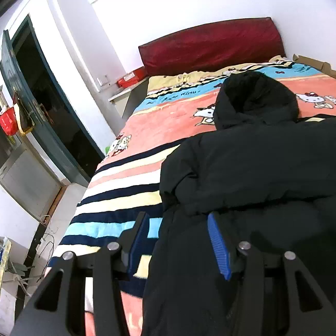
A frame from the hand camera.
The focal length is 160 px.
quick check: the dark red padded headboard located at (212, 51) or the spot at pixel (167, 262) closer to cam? the spot at pixel (167, 262)
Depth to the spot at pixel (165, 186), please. 290 mm
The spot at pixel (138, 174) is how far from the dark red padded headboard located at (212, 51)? 1390 mm
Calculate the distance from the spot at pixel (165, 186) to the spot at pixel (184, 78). 1309 mm
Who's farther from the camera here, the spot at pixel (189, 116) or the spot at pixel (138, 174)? the spot at pixel (189, 116)
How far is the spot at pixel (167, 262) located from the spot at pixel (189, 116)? 585 mm
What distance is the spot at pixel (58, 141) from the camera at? 1096 mm
